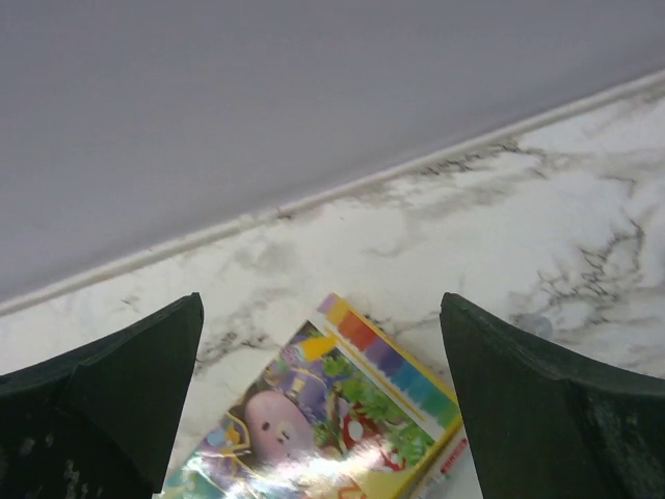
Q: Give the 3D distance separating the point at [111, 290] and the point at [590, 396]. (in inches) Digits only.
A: 11.9
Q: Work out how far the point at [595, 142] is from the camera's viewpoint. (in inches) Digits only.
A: 8.9
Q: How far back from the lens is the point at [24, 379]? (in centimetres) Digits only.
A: 7.7
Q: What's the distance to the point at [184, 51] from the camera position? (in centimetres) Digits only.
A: 16.0
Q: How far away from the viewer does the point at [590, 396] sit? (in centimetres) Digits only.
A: 6.1
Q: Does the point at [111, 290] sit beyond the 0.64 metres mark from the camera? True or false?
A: false
